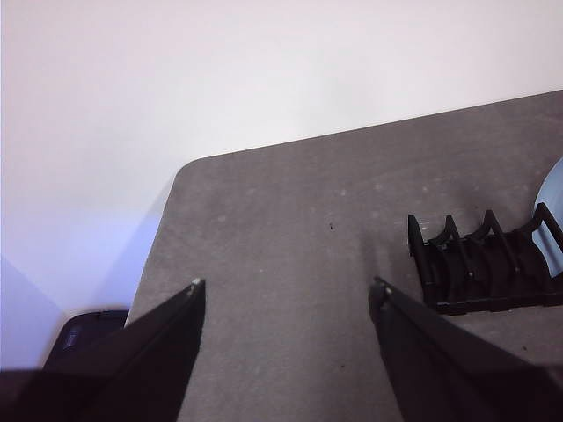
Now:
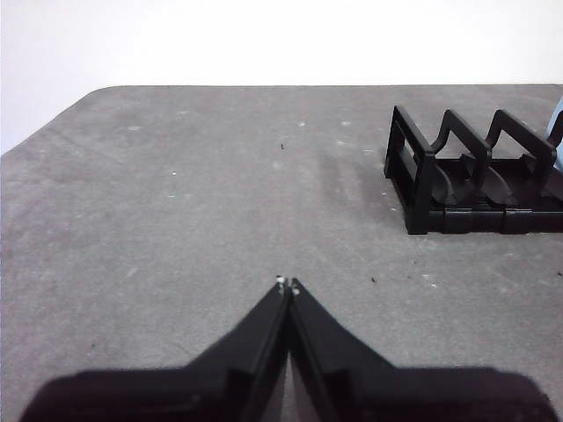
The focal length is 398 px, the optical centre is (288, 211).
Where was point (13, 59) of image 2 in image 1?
[115, 157]
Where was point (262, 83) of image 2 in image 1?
[306, 135]
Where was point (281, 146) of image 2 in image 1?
[330, 226]
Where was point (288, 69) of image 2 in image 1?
[325, 122]
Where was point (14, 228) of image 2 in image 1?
hidden
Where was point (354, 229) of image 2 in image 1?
hidden
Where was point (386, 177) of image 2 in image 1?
[411, 255]
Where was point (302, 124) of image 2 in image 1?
[343, 193]
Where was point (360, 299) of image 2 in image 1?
hidden
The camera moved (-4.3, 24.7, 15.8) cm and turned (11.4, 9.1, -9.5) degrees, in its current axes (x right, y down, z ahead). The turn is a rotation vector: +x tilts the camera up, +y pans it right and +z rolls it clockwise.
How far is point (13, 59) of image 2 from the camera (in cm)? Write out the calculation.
Same point in image 1: (115, 157)
Lens distortion: small
Corrected for the turn = (115, 157) rotated by (-11.4, -9.1, 9.5) degrees = (43, 200)
Parallax in y = 200 - 59 = 141 px
Pixels from centre = 200 - 211 = -11 px
Depth = (focal length × move down - pixels from centre × move ahead) / parallax = (398 × 24.7 - (-11) × 15.8) / 141 = (9830.6 - (-173.8)) / 141 = 10004.4 / 141 = 71.0 cm
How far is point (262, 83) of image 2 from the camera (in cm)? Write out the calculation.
Same point in image 1: (306, 135)
Lens distortion: small
Corrected for the turn = (306, 135) rotated by (-11.4, -9.1, 9.5) degrees = (249, 213)
Parallax in y = 213 - 83 = 130 px
Pixels from centre = 213 - 211 = 2 px
Depth = (focal length × move down - pixels from centre × move ahead) / parallax = (398 × 24.7 - 2 × 15.8) / 130 = (9830.6 - 31.6) / 130 = 9799 / 130 = 75.4 cm
